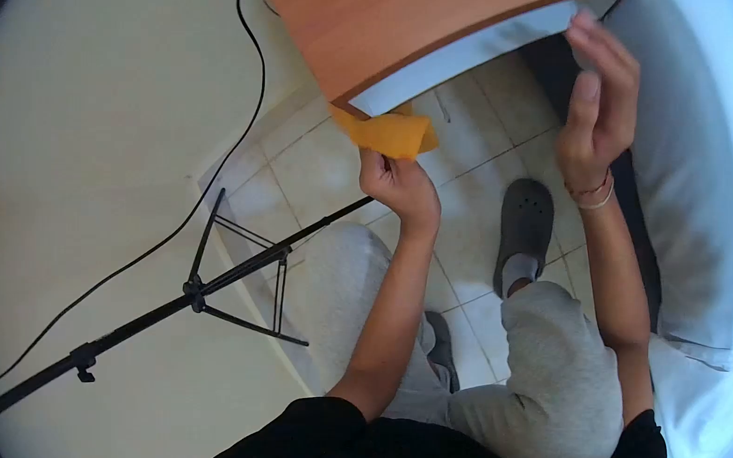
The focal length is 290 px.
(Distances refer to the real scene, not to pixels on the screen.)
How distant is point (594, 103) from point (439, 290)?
0.618 metres

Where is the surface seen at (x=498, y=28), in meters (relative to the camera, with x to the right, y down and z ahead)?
(0.125, -0.197, 0.206)

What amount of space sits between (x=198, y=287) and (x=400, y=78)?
47.0 centimetres

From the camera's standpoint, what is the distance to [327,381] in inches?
17.03

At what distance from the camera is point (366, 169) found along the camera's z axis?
0.996 feet

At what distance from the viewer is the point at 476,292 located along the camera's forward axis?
2.224 feet

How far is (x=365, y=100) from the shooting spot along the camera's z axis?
0.256 meters

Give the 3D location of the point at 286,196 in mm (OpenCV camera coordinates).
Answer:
(-225, -91, 788)

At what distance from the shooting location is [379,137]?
0.262 m

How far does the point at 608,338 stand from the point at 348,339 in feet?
1.250

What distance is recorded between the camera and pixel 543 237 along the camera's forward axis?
0.554m

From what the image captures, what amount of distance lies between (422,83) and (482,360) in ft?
2.350

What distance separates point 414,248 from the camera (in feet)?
1.127

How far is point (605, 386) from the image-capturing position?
0.544 feet

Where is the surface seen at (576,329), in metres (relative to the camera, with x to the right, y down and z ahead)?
(0.234, 0.112, 0.243)

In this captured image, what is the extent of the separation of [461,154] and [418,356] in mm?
459

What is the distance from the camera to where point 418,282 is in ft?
1.179
